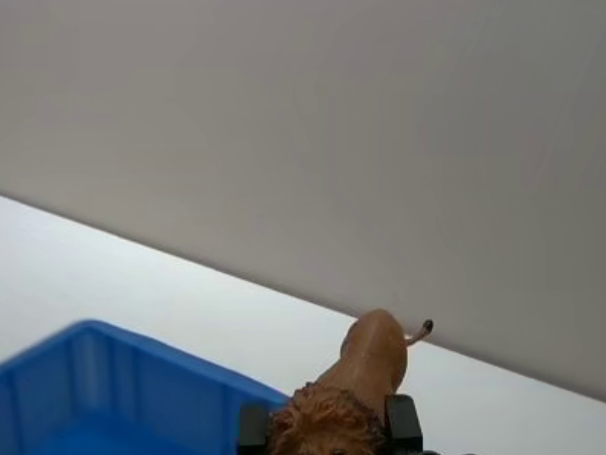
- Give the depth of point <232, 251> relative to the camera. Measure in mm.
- About 655 millimetres from the camera.
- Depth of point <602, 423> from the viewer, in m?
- Roughly 0.469 metres from the viewpoint.
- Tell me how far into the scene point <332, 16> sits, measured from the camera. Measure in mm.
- The camera is 529 millimetres from point <332, 16>.
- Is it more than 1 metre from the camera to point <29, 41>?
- nope
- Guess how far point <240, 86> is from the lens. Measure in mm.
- I'd estimate 590 millimetres.
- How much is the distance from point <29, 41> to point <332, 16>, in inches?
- I get 15.1 inches.
